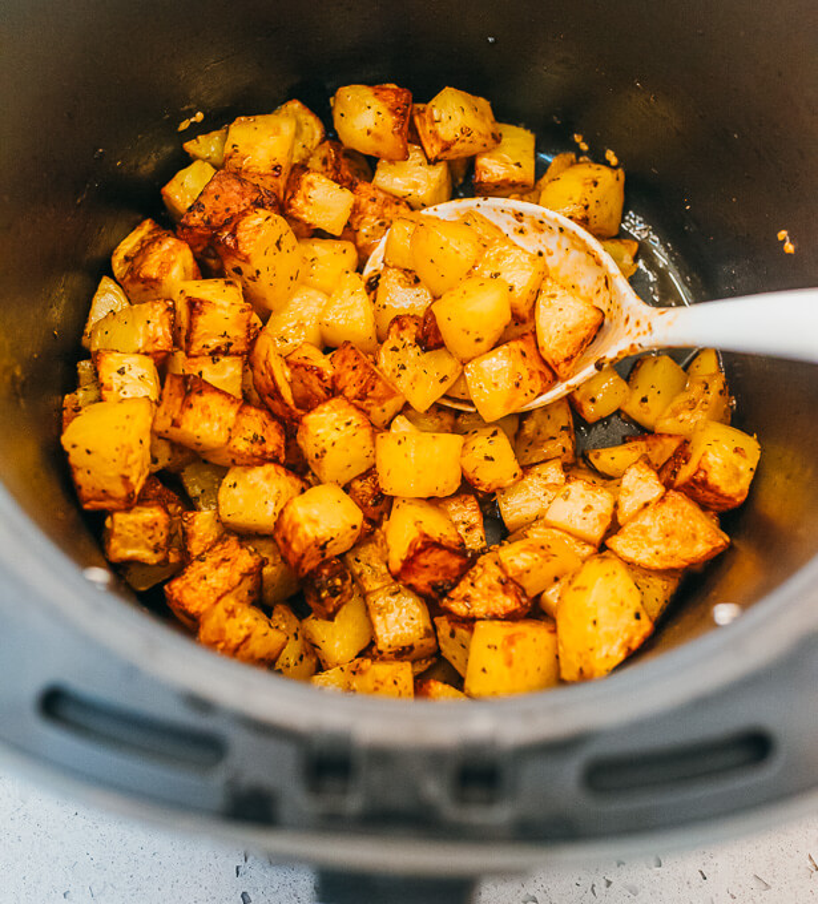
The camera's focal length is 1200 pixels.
### how long is the diced potato at 669,535
Options: 3.3 centimetres | 9.9 centimetres | 1.9 centimetres | 5.7 centimetres
3.3 centimetres

### Planning a pinch grasp on the crispy potato cube at 600,620: how wide is it?
Options: 2.5 centimetres | 0.7 centimetres | 1.3 centimetres | 4.7 centimetres
2.5 centimetres

### Tell me if the diced potato at 669,535 would slide into a 4.8 centimetres opening without touching the sides.
Options: Yes | No
Yes

